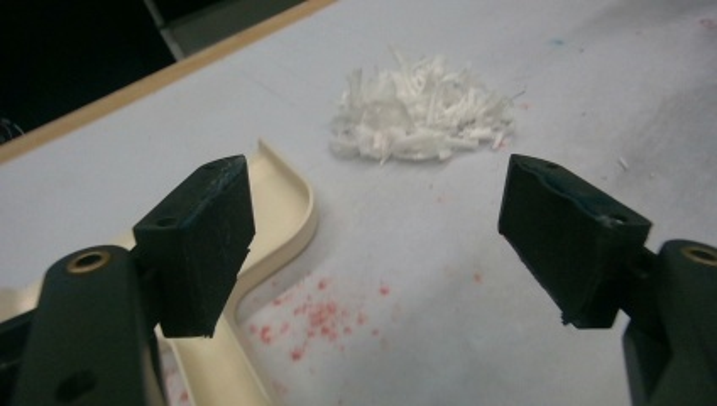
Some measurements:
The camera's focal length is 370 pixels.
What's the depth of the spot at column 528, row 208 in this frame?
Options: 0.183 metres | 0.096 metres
0.096 metres

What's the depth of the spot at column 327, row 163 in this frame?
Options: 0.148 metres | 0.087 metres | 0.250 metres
0.250 metres

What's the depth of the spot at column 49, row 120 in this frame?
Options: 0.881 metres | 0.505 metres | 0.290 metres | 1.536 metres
1.536 metres

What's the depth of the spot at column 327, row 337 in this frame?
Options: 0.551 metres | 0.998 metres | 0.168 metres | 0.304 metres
0.168 metres

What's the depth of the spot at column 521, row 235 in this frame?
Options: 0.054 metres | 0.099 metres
0.099 metres

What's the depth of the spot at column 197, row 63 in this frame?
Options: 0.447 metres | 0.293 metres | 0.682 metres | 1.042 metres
0.447 metres

